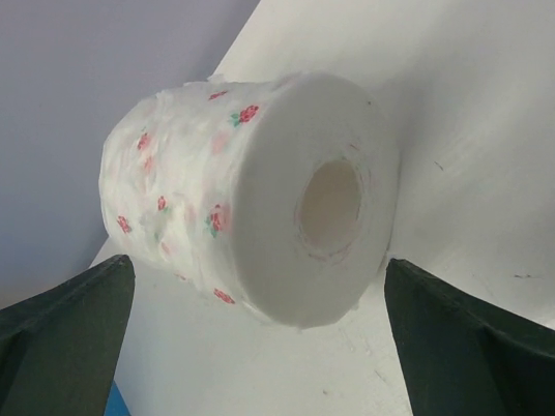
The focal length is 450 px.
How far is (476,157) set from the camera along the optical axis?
205 millimetres

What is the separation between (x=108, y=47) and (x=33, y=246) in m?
0.236

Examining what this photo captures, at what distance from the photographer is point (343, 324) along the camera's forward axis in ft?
0.816

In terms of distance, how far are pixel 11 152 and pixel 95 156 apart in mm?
63

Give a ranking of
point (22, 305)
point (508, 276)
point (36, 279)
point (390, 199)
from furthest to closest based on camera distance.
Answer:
point (36, 279)
point (390, 199)
point (508, 276)
point (22, 305)

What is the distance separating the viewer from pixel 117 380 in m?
0.436

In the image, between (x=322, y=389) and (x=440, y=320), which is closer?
(x=440, y=320)

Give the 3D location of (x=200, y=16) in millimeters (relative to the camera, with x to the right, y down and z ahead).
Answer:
(-53, -132, 308)

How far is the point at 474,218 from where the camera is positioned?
204 millimetres

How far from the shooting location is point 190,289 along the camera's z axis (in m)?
0.357

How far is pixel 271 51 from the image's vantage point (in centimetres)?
30.4

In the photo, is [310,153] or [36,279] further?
[36,279]

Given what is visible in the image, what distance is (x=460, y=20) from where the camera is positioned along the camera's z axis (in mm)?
213

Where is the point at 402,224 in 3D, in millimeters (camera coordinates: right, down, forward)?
(63, 8, 229)

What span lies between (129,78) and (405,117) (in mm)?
202

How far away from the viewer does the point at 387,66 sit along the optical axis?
0.240m

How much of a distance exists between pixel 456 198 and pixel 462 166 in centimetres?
1.5

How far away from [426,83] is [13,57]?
244 mm

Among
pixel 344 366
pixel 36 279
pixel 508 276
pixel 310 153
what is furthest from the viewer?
pixel 36 279

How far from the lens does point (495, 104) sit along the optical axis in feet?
0.656

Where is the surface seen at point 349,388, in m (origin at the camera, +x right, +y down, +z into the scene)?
(0.039, 0.099, 0.246)

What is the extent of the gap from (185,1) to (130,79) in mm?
70

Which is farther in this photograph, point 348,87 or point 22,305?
point 348,87
